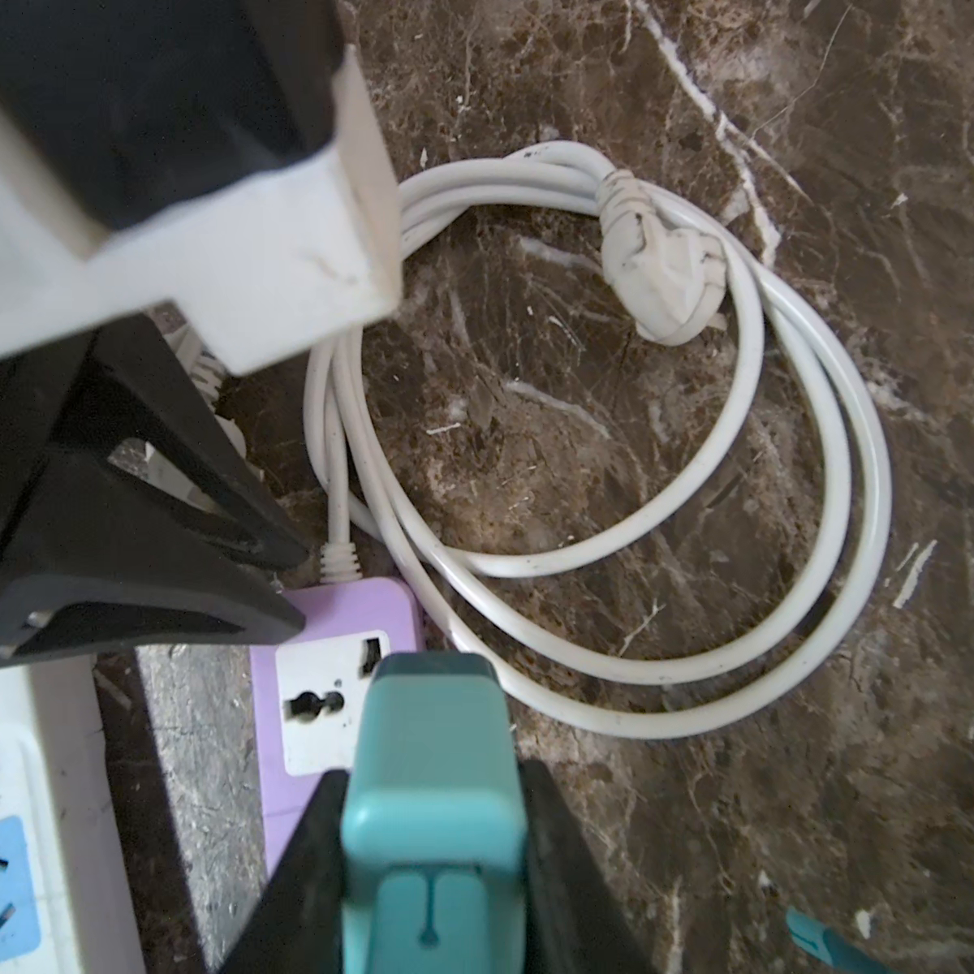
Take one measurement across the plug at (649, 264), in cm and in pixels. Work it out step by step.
Physical size ≈ 4.6 cm
Endpoints: (601, 227), (714, 315)
Size in pixels = √((714 − 601)² + (315 − 227)²) = 143 px
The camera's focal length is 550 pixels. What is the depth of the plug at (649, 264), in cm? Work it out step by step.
Distance from the camera = focal length × physical size / size in pixels = 550 × 4.6 / 143 = 17.7 cm
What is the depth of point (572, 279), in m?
0.206
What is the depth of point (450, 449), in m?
0.197
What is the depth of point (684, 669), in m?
0.173
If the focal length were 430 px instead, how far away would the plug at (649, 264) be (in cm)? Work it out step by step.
Distance from the camera = focal length × physical size / size in pixels = 430 × 4.6 / 143 = 13.8 cm
